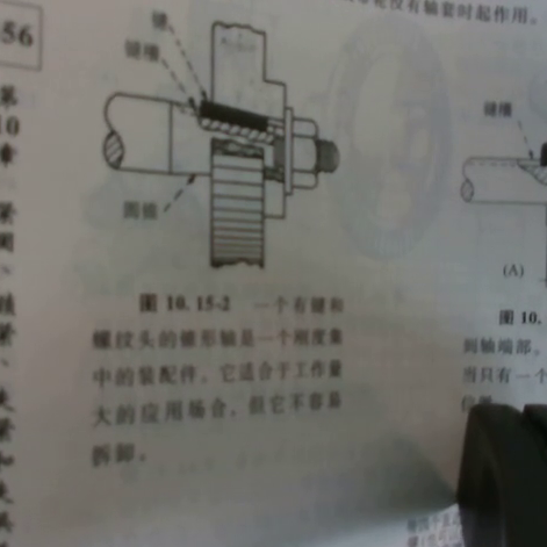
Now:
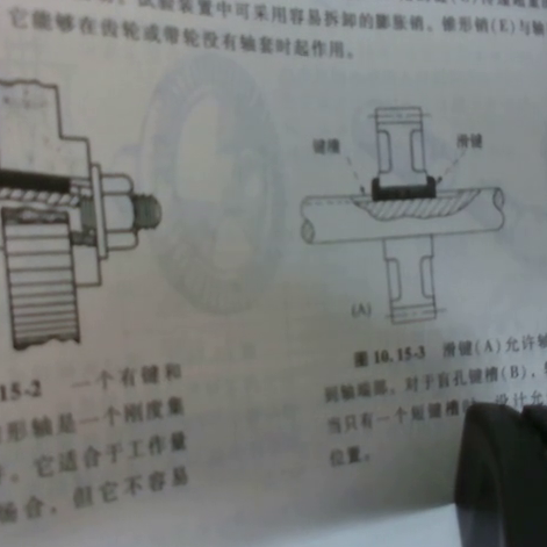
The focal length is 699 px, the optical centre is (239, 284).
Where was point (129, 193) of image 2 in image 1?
[314, 137]
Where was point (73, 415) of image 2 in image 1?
[253, 331]
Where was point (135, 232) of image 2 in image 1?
[316, 174]
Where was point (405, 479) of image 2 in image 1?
hidden
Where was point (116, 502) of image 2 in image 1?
[282, 414]
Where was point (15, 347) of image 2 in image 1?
[212, 265]
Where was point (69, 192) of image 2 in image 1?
[266, 130]
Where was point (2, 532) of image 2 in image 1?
[192, 426]
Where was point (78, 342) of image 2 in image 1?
[262, 267]
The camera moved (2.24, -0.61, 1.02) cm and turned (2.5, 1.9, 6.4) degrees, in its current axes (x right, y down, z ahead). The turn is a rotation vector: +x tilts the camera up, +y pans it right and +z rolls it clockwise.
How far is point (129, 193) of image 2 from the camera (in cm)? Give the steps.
In image 1: (314, 137)
Lens distortion: small
With the camera's turn undone = (314, 137) rotated by (-2.5, -1.9, -6.4) degrees = (275, 163)
Parallax in x = 275 - 129 = 146 px
Pixels from centre = 275 - 239 = 36 px
Depth = (focal length * move right - pixels from centre * move ahead) / parallax = (699 * 2.24 - 36 * 1.02) / 146 = (1565.76 - 36.72) / 146 = 1529.04 / 146 = 10.5 cm
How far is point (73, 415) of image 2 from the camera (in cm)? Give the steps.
In image 1: (253, 331)
Lens distortion: small
With the camera's turn undone = (253, 331) rotated by (-2.5, -1.9, -6.4) degrees = (237, 361)
Parallax in x = 237 - 73 = 164 px
Pixels from centre = 237 - 239 = -2 px
Depth = (focal length * move right - pixels from centre * move ahead) / parallax = (699 * 2.24 - (-2) * 1.02) / 164 = (1565.76 - (-2.04)) / 164 = 1567.8 / 164 = 9.6 cm
